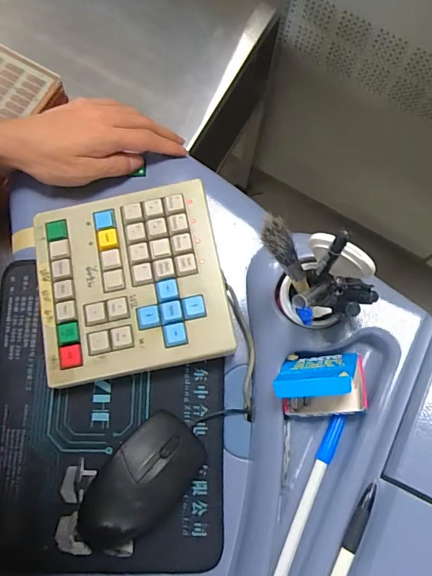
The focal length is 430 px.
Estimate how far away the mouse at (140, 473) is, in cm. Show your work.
Edge pixels: (190, 428), (87, 545)
True size ~ 12.1 cm
Apparent size = sqrt((190 - 87)**2 + (545 - 428)**2) = 156 px
Depth = focal length * true size / apparent size = 430 * 12.1 / 156 = 33.4 cm
